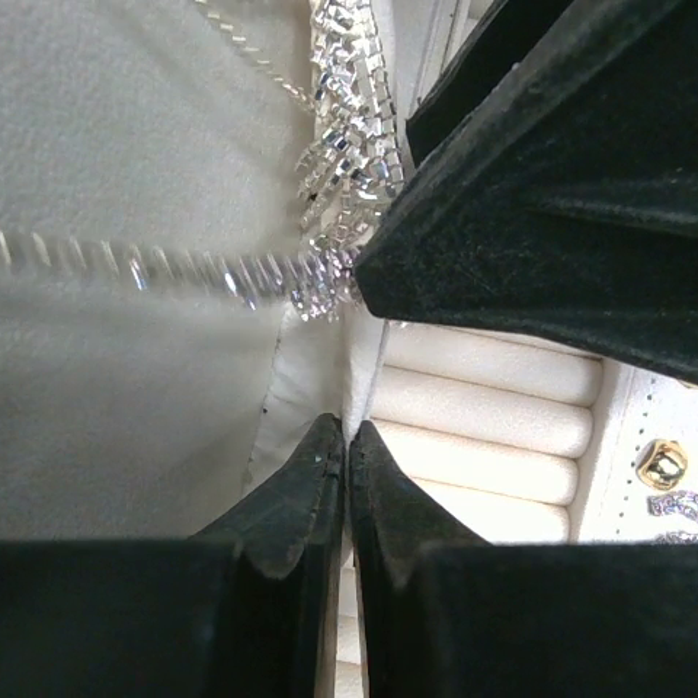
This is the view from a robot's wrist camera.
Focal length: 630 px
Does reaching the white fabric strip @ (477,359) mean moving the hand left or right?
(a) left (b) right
(b)
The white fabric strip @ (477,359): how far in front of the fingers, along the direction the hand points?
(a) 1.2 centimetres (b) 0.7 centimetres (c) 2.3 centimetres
(c)
